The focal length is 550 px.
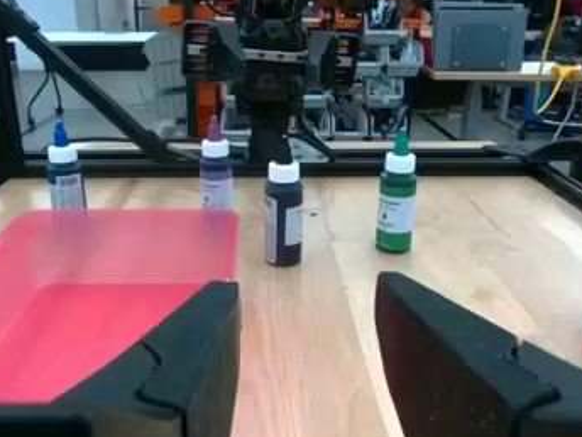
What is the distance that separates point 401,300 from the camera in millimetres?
92

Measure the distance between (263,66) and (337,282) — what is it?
22.6 centimetres

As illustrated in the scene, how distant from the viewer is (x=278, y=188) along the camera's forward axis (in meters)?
0.48

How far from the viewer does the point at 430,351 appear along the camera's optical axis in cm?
8.2

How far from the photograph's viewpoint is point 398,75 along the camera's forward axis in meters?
2.19

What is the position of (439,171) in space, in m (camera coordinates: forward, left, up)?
(0.762, -0.201, 0.064)

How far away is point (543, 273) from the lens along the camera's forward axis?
1.658 feet

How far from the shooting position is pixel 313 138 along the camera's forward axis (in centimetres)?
73.6

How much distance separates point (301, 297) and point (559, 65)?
216.2 centimetres

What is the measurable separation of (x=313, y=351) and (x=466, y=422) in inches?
12.69

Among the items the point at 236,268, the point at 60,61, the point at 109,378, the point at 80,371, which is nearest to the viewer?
the point at 109,378

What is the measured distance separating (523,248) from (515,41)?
185.9 centimetres

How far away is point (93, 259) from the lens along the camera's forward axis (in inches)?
18.12

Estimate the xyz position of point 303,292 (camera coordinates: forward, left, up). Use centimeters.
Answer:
(46.3, -1.0, -6.1)

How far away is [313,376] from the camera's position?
364 mm

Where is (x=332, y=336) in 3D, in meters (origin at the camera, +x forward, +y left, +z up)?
(0.407, -0.030, -0.086)

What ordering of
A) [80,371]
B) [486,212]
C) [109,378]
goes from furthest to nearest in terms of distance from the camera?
[486,212] → [80,371] → [109,378]

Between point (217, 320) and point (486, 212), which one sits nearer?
point (217, 320)

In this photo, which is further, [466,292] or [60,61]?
[60,61]

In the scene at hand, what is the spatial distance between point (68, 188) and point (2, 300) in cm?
15.8

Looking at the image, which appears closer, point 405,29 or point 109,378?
point 109,378

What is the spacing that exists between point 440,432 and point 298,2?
0.53 meters

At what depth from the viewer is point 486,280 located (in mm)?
490
